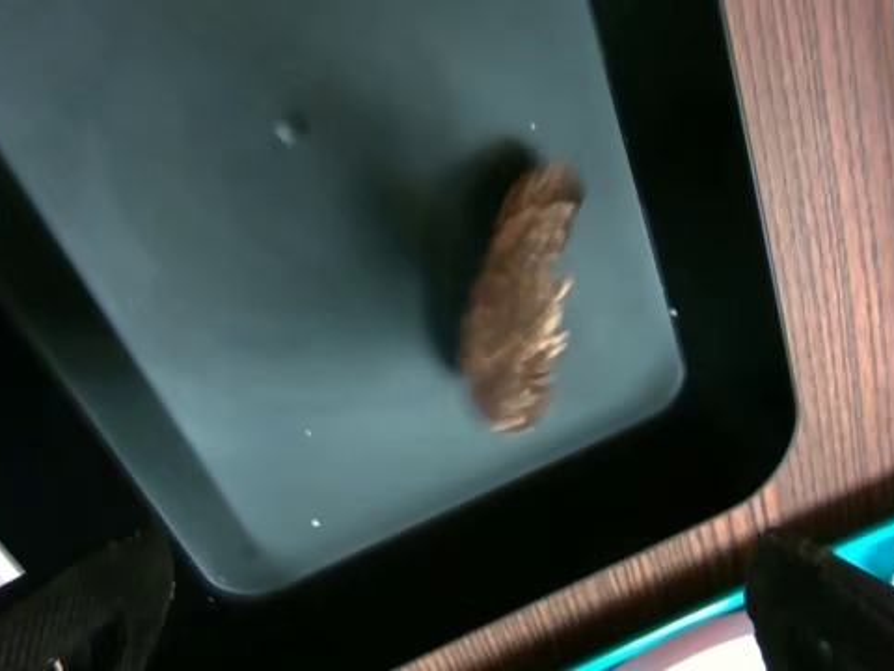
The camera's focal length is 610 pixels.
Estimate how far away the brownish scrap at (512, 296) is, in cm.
17.5
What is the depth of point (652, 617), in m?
0.234
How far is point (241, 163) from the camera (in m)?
0.154
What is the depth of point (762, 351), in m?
0.167
